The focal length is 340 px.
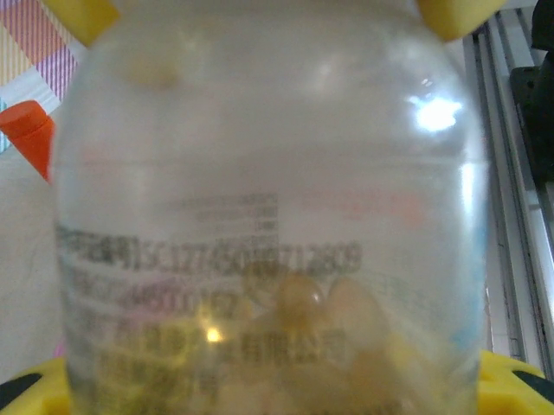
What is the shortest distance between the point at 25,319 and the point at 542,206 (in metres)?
0.482

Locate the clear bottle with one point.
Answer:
[268,216]

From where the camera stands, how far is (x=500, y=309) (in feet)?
0.786

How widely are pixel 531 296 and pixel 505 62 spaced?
0.358 meters

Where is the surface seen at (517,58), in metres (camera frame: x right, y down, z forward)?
(0.334, -0.205, 0.458)

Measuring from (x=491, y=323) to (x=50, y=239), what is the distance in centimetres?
44.1

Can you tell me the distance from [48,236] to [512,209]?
489 millimetres

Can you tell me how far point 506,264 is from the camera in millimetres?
277

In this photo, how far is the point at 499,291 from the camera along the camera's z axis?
0.250 m

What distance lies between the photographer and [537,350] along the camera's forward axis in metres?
0.220

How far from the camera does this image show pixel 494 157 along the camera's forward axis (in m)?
0.356

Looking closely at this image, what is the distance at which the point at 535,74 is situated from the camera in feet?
1.343

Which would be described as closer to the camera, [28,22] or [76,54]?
[28,22]

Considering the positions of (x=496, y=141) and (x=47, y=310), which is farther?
(x=496, y=141)

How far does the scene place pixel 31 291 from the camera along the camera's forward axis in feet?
1.121

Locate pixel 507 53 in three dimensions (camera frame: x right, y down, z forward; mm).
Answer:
(335, -221, 478)

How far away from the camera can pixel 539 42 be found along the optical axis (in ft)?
1.003

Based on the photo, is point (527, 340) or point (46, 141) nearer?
point (527, 340)
